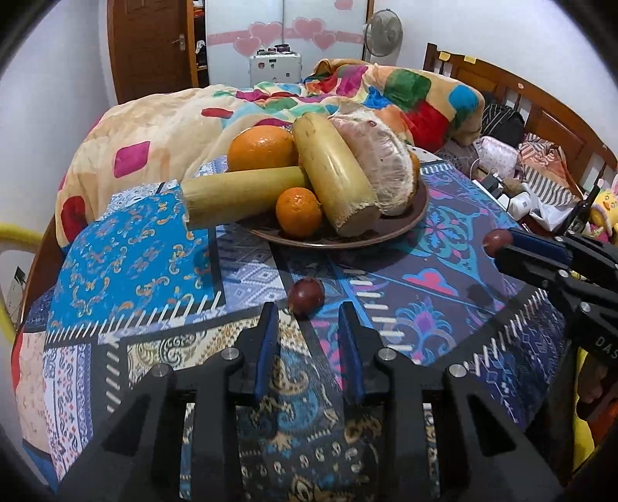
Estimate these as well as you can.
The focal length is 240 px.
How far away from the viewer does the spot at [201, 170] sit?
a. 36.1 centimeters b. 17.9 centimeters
a

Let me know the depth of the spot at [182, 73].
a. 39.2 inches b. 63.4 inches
b

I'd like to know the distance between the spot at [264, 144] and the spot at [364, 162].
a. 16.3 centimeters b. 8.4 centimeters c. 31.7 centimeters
b

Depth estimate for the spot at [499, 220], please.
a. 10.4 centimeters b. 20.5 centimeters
b

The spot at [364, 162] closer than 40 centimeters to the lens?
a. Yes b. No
a

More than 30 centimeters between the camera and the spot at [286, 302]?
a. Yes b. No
b

